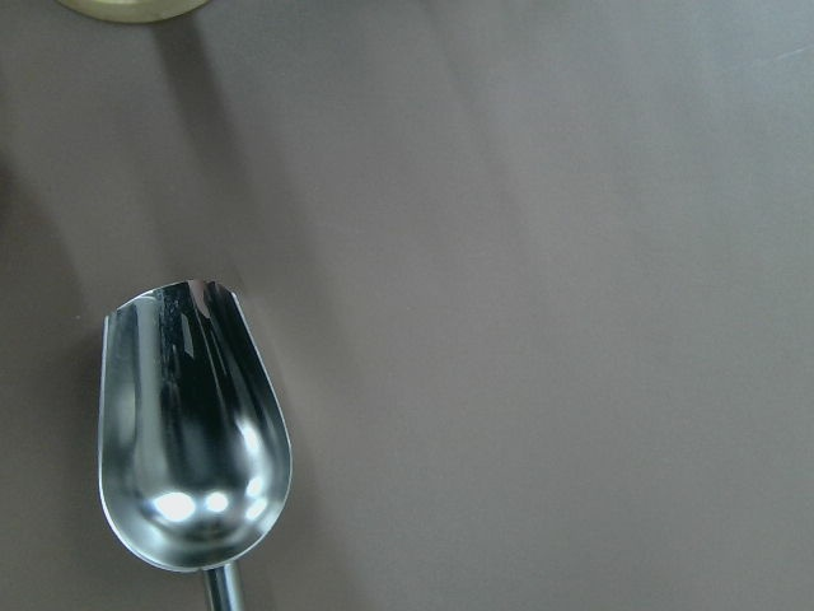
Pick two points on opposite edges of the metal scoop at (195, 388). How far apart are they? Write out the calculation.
Physical span ≈ 14.9 cm
Endpoints: (195, 280), (195, 570)
Apparent span = 570 - 280 = 290 px
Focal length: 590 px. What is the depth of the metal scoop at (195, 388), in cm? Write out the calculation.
Distance = focal length · physical span / apparent span = 590 · 14.9 / 290 = 30.3 cm
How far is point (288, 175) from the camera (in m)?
0.34
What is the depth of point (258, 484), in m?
0.31
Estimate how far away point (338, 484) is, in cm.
34.2
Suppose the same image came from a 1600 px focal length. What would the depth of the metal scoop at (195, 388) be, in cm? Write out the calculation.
Distance = focal length · physical span / apparent span = 1600 · 14.9 / 290 = 82.2 cm
